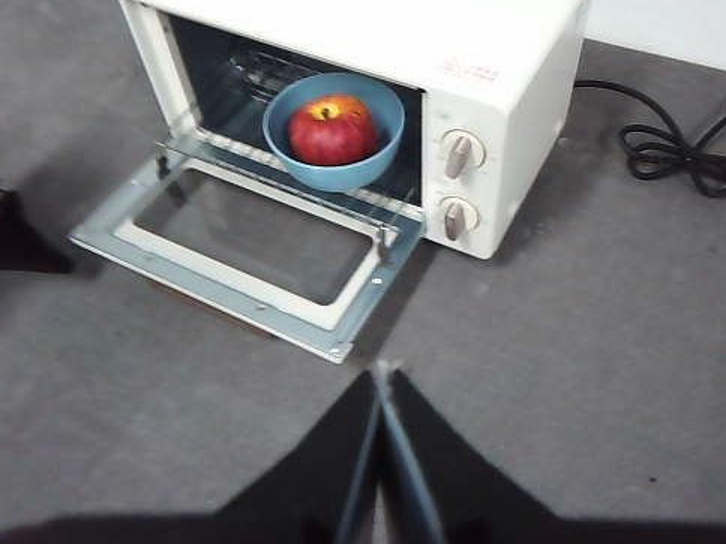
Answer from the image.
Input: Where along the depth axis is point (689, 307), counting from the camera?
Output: I'd say 598 mm.
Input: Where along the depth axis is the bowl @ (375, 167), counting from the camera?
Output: I'd say 558 mm.
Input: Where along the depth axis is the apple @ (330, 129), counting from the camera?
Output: I'd say 549 mm.
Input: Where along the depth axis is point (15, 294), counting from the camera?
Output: I'd say 648 mm.
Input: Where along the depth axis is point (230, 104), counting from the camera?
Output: I'd say 646 mm.
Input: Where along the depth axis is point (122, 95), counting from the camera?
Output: I'd say 813 mm.
